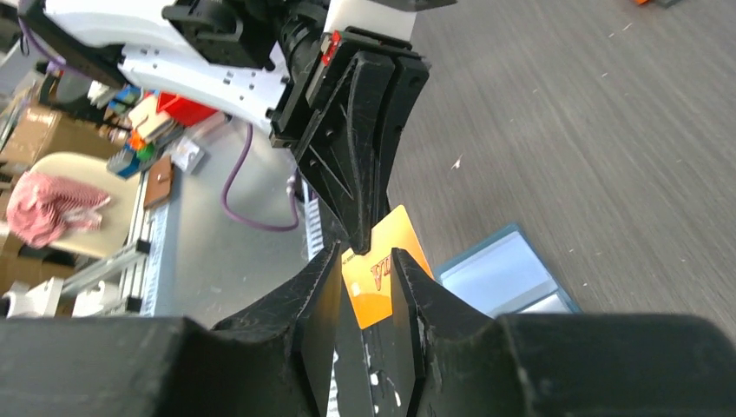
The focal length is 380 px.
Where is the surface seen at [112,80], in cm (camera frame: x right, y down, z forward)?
(-30.3, -15.2, 43.6)

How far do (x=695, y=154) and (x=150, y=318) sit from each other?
45.3cm

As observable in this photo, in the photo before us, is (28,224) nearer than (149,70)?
No

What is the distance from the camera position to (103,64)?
1.371 ft

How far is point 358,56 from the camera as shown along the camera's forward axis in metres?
0.205

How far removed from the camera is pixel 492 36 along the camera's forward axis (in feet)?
1.702

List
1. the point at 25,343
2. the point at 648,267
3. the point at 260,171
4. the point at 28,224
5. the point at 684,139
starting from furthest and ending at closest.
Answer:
the point at 28,224 → the point at 260,171 → the point at 684,139 → the point at 648,267 → the point at 25,343

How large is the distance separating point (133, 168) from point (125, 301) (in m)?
0.351

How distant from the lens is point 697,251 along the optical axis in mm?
318

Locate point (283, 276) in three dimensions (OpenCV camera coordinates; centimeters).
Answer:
(-12.4, 9.5, 53.5)

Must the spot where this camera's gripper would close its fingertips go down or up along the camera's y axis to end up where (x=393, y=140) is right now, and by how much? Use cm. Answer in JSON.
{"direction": "up", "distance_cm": 6.1}

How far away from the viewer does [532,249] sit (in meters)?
0.379

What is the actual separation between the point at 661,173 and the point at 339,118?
31.9cm

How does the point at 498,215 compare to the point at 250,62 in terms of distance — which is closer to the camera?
the point at 250,62

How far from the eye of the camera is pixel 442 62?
546 millimetres

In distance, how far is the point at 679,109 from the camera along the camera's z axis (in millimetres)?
367

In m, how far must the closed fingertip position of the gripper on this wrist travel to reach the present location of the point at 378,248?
0.089

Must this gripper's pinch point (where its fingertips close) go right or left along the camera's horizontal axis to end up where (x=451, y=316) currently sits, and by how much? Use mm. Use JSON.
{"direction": "right", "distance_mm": 20}

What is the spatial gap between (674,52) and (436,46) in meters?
0.294

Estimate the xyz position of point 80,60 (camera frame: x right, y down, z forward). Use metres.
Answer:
(-0.317, -0.163, 0.406)

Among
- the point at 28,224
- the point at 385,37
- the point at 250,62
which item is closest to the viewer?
the point at 385,37

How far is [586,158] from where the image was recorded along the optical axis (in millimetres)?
393

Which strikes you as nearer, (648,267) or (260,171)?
(648,267)

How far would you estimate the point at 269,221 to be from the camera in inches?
23.36

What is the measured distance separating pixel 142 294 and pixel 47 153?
2.429 meters

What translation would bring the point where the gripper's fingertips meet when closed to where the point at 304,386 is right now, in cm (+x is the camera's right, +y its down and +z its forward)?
(-1.0, 1.9, -7.4)

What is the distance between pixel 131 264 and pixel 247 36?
0.639 m
